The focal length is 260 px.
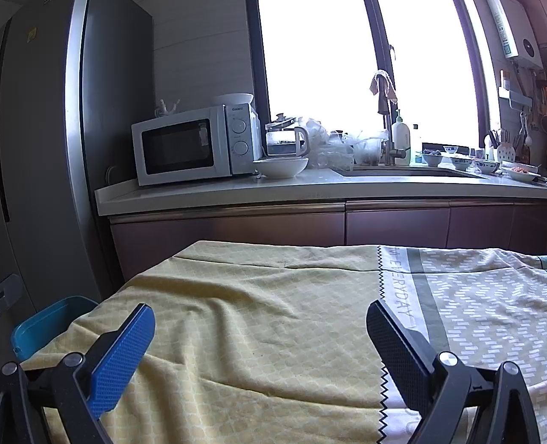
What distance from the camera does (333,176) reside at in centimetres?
80.4

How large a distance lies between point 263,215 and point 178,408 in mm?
558

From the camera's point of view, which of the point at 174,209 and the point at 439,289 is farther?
the point at 174,209

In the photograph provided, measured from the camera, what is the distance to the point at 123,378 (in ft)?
0.231

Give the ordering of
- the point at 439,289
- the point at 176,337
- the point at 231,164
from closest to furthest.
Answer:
the point at 176,337 < the point at 439,289 < the point at 231,164

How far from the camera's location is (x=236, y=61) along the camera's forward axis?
42.86 inches

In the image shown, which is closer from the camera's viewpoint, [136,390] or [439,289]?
[136,390]

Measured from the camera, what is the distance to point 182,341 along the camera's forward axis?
0.796 ft

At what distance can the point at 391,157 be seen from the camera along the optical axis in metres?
1.093

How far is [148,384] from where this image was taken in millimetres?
183

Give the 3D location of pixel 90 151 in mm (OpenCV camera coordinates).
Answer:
(-590, -237, 676)

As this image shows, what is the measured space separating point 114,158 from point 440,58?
178.4 cm

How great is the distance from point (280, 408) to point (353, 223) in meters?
0.574

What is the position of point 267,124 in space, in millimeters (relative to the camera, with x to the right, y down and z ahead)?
(-24, -443, 1125)

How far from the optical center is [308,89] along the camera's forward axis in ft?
4.007

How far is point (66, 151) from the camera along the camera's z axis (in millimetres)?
571

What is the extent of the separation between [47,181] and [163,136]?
44.2 centimetres
